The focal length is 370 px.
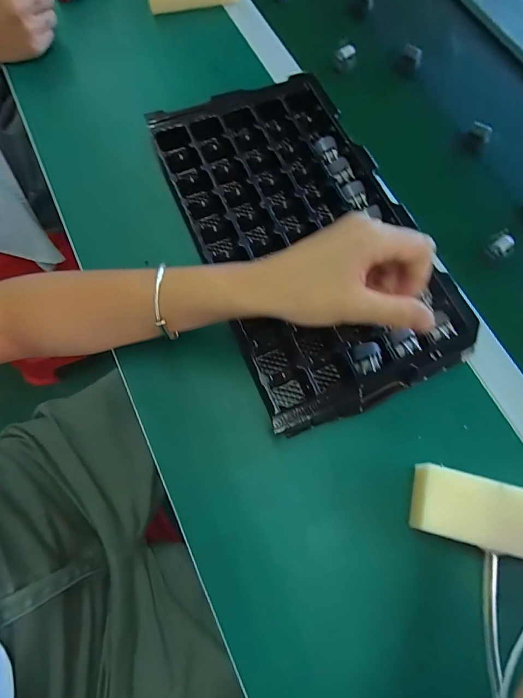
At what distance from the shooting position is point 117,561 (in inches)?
16.27

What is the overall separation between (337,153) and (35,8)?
0.38 meters

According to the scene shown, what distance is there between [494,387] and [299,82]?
1.264 feet

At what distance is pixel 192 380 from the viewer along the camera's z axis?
33.4cm

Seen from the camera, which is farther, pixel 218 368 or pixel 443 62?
pixel 443 62

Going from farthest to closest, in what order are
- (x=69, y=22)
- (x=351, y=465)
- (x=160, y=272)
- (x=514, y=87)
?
(x=514, y=87)
(x=69, y=22)
(x=351, y=465)
(x=160, y=272)

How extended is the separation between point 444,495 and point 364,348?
0.13m

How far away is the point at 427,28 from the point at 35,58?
1.01 metres

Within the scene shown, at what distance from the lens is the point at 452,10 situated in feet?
3.05

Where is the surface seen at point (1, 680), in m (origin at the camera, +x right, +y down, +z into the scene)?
(-0.197, 0.251, 0.284)

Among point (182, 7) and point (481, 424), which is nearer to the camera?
point (481, 424)

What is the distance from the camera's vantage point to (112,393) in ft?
1.57

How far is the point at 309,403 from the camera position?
1.008ft

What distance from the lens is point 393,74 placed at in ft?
1.64

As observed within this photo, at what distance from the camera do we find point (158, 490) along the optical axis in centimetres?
45.8

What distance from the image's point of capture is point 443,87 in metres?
1.09

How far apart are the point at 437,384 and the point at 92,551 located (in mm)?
388

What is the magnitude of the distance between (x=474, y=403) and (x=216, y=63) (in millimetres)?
562

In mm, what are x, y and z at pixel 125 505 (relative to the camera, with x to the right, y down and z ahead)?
(-161, 185, 443)

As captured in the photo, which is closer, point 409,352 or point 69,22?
point 409,352

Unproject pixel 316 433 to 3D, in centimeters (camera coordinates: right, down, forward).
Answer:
(4.8, 7.4, 32.7)

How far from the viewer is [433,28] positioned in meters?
0.98

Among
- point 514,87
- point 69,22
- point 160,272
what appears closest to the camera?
point 160,272
